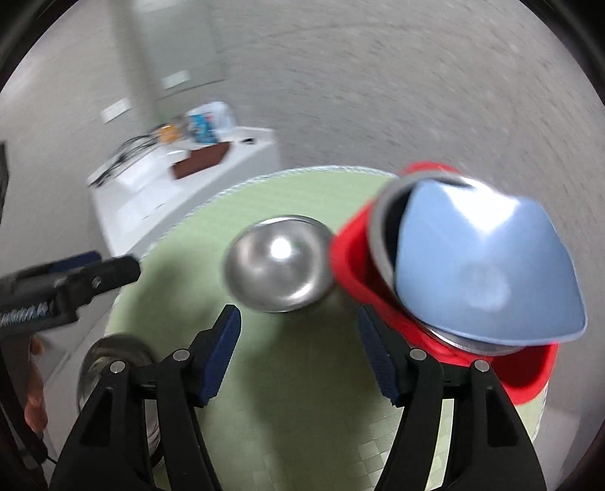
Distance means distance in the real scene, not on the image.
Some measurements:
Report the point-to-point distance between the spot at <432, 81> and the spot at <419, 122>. 4.0 inches
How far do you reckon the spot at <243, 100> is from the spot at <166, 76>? 23.8 inches
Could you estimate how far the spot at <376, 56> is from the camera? 13.0 inches
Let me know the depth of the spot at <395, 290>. 5.5 inches
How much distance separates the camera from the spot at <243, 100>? 25.6 inches
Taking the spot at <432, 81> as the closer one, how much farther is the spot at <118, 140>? 28.4 inches
